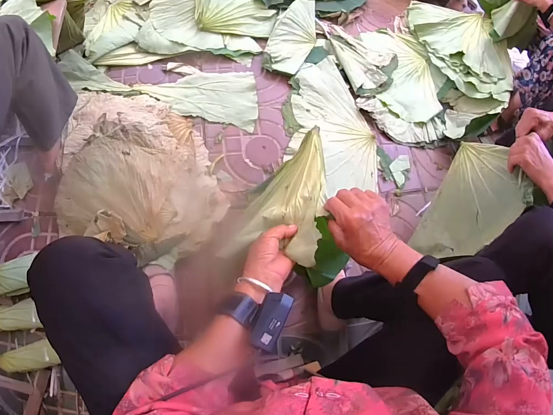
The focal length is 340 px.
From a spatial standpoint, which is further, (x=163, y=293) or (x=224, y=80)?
(x=224, y=80)

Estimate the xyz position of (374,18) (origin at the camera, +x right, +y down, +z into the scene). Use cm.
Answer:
(41.4, -68.2, 109.4)

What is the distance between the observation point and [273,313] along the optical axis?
1.211ft

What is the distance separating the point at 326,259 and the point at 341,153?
338 mm

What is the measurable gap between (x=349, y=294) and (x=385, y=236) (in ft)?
0.95

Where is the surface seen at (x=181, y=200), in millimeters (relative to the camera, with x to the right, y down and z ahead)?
(-213, -15, 737)

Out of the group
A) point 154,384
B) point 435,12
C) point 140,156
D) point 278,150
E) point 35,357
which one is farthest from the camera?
point 435,12

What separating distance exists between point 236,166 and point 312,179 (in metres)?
0.36

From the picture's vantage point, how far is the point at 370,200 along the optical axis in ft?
1.43

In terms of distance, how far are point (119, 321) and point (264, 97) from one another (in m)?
0.75

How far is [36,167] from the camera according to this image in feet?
2.50

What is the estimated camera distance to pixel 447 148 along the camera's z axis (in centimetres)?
92.4

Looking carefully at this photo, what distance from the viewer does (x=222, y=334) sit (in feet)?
1.20

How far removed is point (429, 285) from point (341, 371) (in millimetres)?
474

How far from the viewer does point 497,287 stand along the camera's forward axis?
0.34 meters

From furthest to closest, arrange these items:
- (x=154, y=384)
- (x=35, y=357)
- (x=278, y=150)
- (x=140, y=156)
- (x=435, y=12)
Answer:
(x=435, y=12) → (x=278, y=150) → (x=140, y=156) → (x=35, y=357) → (x=154, y=384)

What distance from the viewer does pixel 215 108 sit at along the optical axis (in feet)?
2.89

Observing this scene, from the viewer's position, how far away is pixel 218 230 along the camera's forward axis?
29.55 inches

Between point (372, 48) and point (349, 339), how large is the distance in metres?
0.88

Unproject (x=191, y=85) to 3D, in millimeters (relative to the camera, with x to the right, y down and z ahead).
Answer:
(-240, -353, 905)

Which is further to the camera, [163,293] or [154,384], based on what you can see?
[163,293]

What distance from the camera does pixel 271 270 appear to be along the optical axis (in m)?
0.44

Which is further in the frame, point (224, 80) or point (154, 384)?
point (224, 80)
